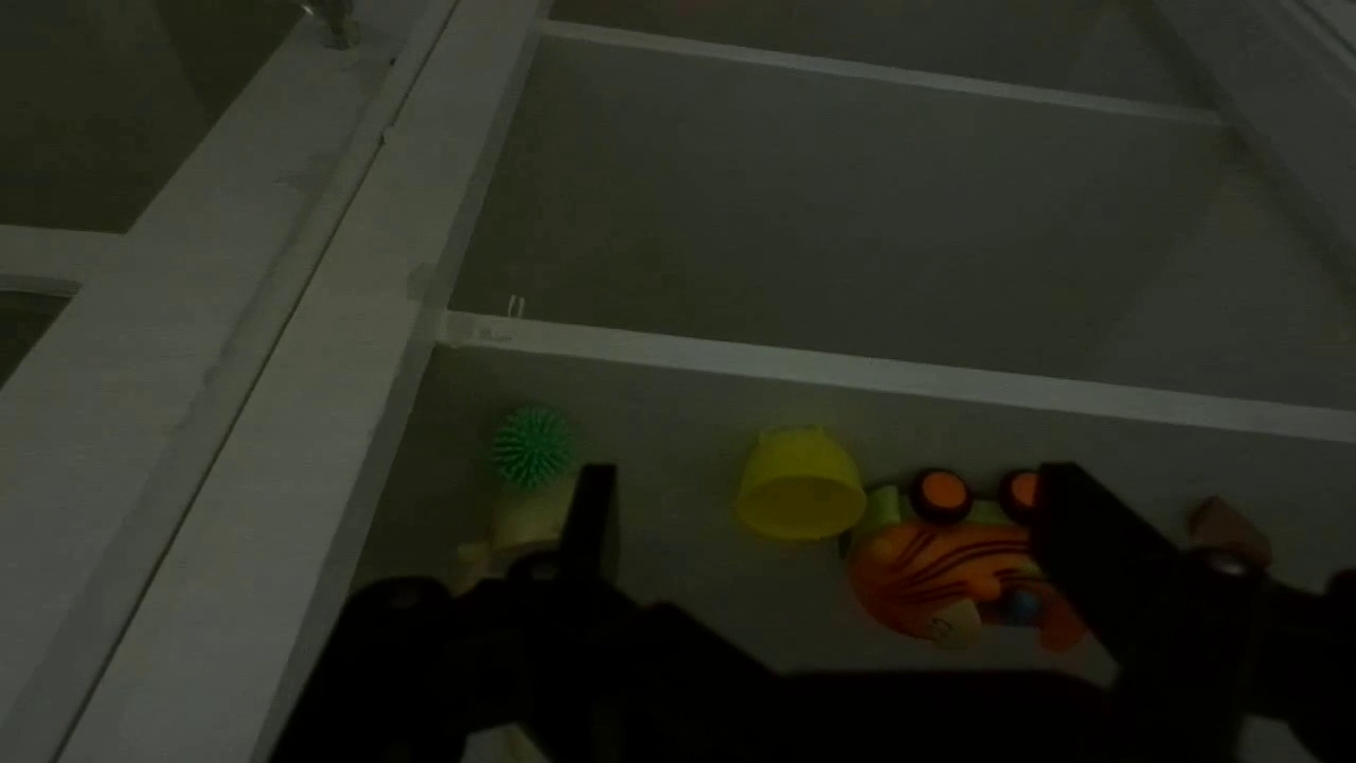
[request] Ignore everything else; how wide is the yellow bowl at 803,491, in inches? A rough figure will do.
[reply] 2 inches
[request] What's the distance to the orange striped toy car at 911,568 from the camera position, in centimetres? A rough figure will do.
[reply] 37 centimetres
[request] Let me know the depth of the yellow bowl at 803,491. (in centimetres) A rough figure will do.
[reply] 35 centimetres
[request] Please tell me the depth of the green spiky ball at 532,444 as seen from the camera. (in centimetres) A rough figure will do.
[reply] 35 centimetres
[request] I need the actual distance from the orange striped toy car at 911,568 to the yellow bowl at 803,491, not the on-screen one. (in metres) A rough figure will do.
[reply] 0.07 metres
